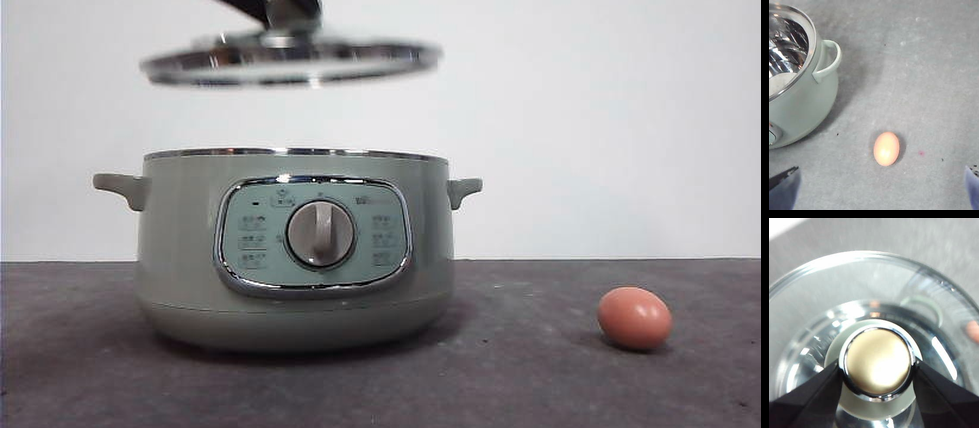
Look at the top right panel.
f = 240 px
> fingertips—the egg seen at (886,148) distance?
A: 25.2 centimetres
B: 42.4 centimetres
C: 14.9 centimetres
A
